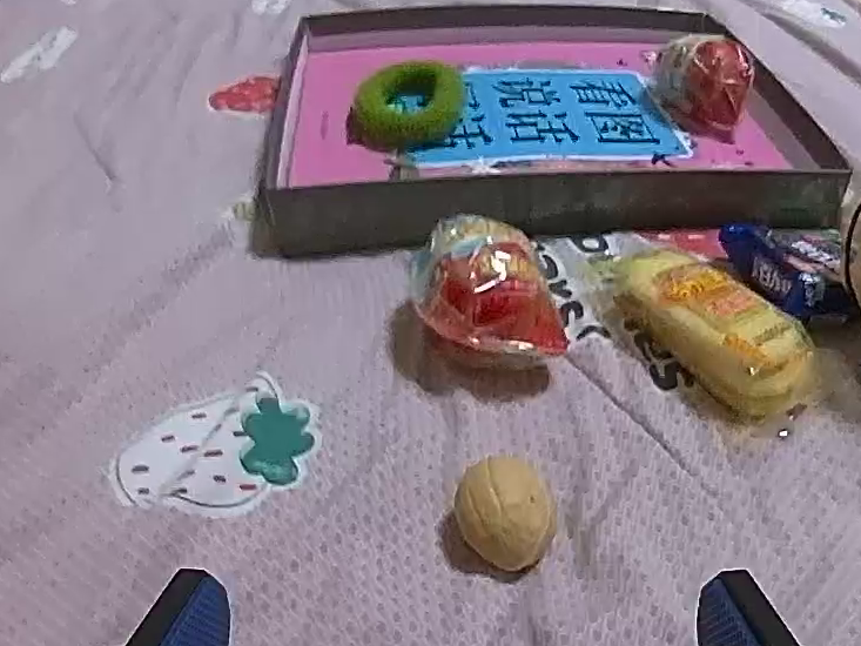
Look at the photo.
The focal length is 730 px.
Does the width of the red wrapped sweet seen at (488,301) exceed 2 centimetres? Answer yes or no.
Yes.
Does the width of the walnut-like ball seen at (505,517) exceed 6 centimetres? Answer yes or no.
No.
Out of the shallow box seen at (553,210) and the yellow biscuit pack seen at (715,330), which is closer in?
yellow biscuit pack
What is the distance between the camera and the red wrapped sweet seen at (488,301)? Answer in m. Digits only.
0.253
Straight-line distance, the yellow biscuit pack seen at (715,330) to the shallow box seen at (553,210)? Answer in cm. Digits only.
11.9
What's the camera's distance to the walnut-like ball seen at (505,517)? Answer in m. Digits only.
0.209
